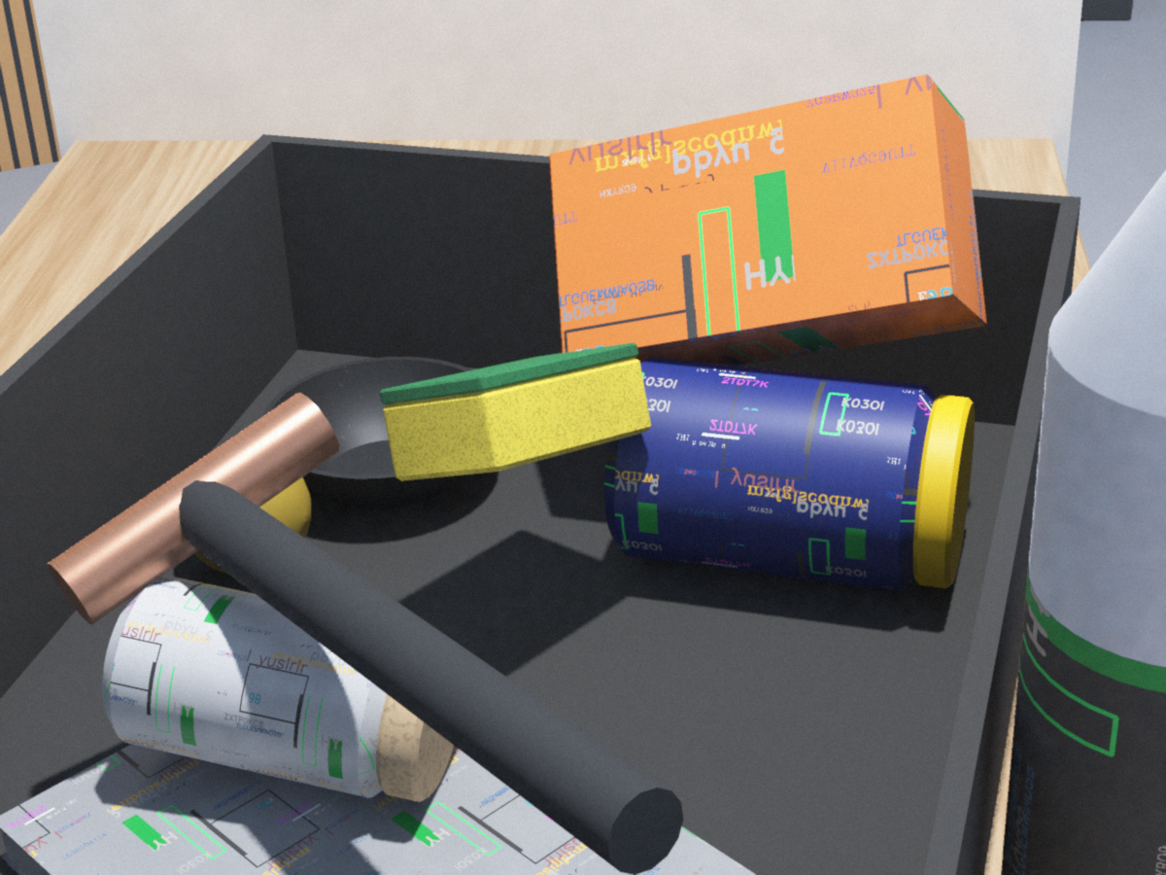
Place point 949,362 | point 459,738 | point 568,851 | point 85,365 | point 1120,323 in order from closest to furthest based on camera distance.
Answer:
point 1120,323, point 459,738, point 568,851, point 85,365, point 949,362

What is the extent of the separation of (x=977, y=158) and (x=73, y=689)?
2.245 ft

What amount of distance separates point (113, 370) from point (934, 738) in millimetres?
380

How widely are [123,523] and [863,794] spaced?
285 mm

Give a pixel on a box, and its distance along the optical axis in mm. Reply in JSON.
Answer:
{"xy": [772, 230], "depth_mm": 834}

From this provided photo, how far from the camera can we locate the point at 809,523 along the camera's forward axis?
81.0 centimetres

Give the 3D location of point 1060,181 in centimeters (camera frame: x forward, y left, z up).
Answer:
(121.5, -28.8, 15.4)

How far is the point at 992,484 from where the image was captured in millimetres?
919

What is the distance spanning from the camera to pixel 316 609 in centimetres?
64.0

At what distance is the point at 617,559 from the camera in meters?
0.88

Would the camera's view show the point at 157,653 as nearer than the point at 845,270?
Yes

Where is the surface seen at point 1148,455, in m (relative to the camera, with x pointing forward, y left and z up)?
(0.524, -0.147, -0.005)

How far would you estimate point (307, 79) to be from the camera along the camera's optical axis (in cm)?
129.6

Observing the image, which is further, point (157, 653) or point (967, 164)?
point (967, 164)

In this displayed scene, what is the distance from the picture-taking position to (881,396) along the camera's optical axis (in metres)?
0.82

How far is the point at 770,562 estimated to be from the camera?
83.2cm

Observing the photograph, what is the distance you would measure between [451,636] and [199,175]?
539 mm

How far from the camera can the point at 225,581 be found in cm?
87.5

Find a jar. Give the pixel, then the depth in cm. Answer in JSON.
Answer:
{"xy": [258, 695], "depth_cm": 69.1}
